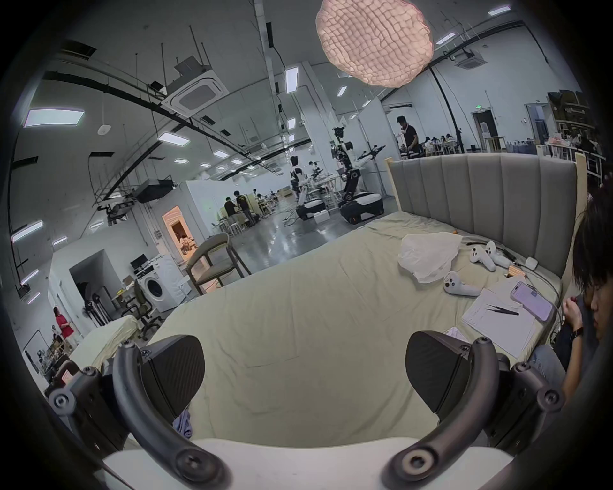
Under 650 centimetres from the camera, the spot at pixel (186,118)? Return a boolean. true
Determine the distance from the spot at pixel (336,311) to the white plastic bag at (427,255). Round it. 39 centimetres
How far does the camera sit from the white plastic bag at (427,255)? Round it. 57 centimetres
Straight-line distance, the spot at pixel (286,400) to the spot at pixel (410,302)? Round it. 46 centimetres
